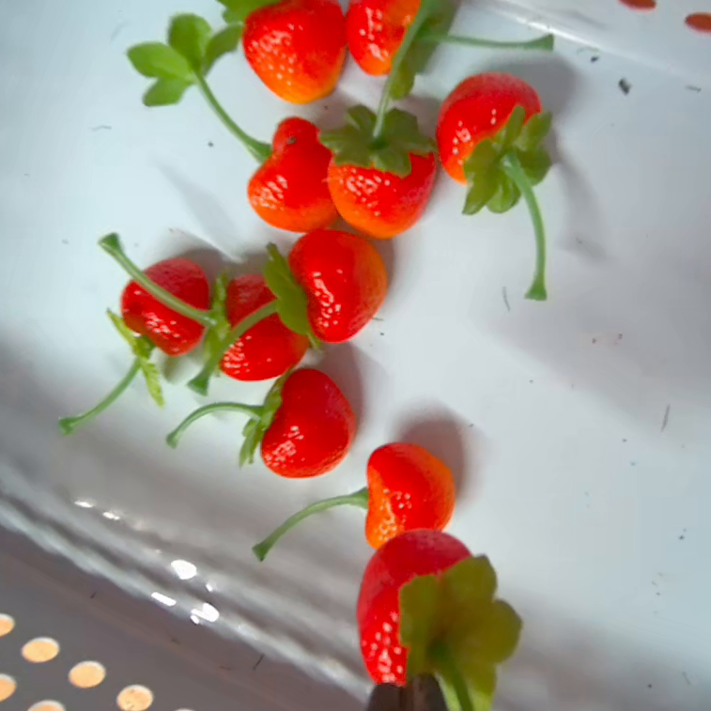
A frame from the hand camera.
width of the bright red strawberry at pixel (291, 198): 19 mm
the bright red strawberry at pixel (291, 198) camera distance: 159 mm
